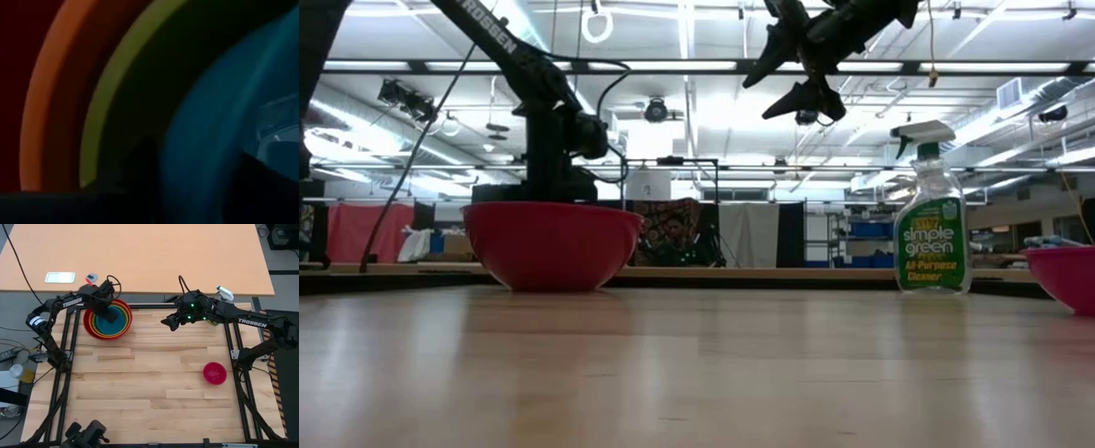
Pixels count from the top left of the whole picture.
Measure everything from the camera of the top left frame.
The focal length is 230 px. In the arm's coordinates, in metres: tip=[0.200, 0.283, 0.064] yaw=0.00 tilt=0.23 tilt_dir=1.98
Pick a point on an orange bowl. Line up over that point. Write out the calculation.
Orange bowl: pixel (44, 98)
Spot straight below the gripper: (187, 146)
Gap right in the image ≈ -0.049 m
Gap up in the image ≈ 0.026 m
Image right, in the arm's axes = (cos(yaw), sin(yaw)) = (cos(0.00), sin(0.00)) = (1.000, 0.000)
Image up, in the arm's axes = (-sin(yaw), cos(yaw)) = (0.000, 1.000)
Move = gap right × image right + gap up × image up = -0.049 × (1.000, 0.000) + 0.026 × (0.000, 1.000) = (-0.049, 0.026) m
Goal = tip + move = (0.200, 0.283) + (-0.049, 0.026) = (0.151, 0.309) m
Distance to move = √((-0.049)² + 0.026²) = 0.055 m
Lined up already (within 0.02 m)? 0.055 ≥ 0.02, so no
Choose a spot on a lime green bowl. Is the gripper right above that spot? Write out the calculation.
Lime green bowl: pixel (112, 90)
Spot straight below the gripper: (187, 146)
Gap right in the image ≈ -0.028 m
Gap up in the image ≈ 0.029 m
Image right, in the arm's axes = (cos(yaw), sin(yaw)) = (cos(0.00), sin(0.00)) = (1.000, 0.000)
Image up, in the arm's axes = (-sin(yaw), cos(yaw)) = (0.000, 1.000)
Move = gap right × image right + gap up × image up = -0.028 × (1.000, 0.000) + 0.029 × (0.000, 1.000) = (-0.028, 0.029) m
Goal = tip + move = (0.200, 0.283) + (-0.028, 0.029) = (0.172, 0.312) m
Distance to move = √((-0.028)² + 0.029²) = 0.040 m
Lined up (within 0.02 m)? 0.040 ≥ 0.02, so no
